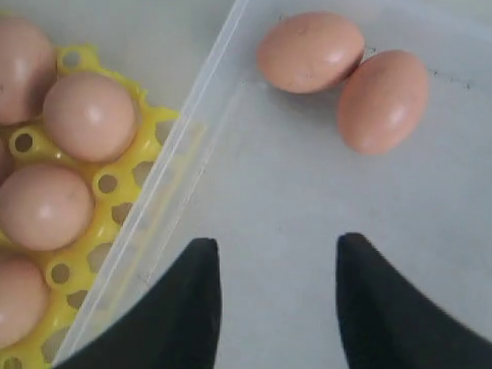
The lateral shift required before the jaws line up with the brown egg located at (311, 51) is 2.1 cm to the right.
The approach-axis offset between the TCP and the brown egg located at (311, 51) is 15.2 cm.
